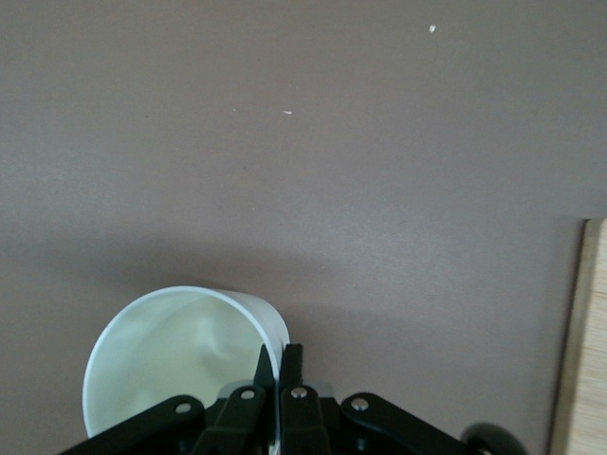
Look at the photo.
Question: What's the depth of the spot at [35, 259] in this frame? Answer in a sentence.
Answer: The spot at [35, 259] is at a depth of 10.2 inches.

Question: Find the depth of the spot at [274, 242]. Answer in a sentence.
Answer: The spot at [274, 242] has a depth from the camera of 10.2 inches.

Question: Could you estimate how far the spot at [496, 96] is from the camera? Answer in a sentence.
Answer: The z-distance from the camera to the spot at [496, 96] is 10.5 inches.

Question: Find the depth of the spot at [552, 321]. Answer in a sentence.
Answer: From the lens, the spot at [552, 321] is about 10.0 inches away.

